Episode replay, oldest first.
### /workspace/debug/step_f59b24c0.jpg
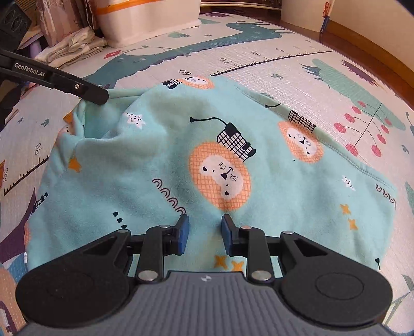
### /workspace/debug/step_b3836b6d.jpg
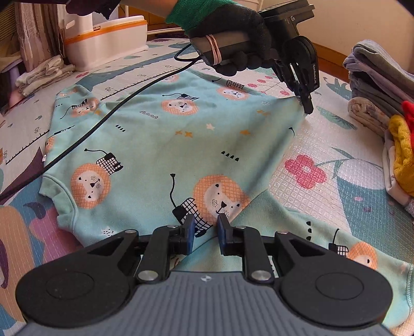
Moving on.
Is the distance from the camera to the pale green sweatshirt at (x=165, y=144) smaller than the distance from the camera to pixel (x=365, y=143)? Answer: Yes.
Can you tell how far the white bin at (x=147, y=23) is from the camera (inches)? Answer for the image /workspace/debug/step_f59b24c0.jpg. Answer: 18.9 inches.
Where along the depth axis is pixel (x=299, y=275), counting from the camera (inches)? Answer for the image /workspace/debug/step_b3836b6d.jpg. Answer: 2.0 inches.
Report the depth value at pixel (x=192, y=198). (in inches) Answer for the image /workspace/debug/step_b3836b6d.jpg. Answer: 7.2 inches.
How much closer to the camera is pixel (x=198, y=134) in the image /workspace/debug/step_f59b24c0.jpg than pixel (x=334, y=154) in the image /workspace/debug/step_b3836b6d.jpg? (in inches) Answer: 2.6 inches.
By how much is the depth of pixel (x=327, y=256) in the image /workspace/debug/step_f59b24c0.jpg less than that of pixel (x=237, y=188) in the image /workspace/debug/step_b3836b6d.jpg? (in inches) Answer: 5.3 inches.
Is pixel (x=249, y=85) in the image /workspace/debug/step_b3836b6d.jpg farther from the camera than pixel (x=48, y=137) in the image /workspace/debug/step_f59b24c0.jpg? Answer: Yes.
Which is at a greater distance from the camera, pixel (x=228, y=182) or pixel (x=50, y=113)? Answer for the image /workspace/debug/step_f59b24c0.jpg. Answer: Pixel (x=50, y=113).
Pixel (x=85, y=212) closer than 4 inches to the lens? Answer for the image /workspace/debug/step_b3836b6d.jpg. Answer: No.
